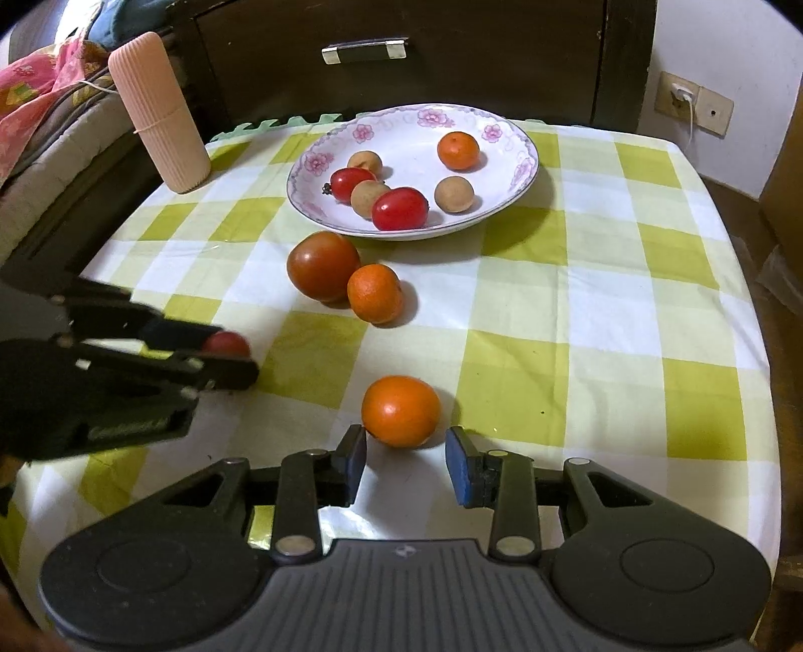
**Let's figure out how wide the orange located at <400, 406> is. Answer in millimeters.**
30

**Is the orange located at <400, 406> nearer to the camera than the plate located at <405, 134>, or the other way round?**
orange

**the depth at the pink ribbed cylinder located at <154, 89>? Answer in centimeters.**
23

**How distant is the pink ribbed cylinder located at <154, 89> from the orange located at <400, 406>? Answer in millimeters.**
367

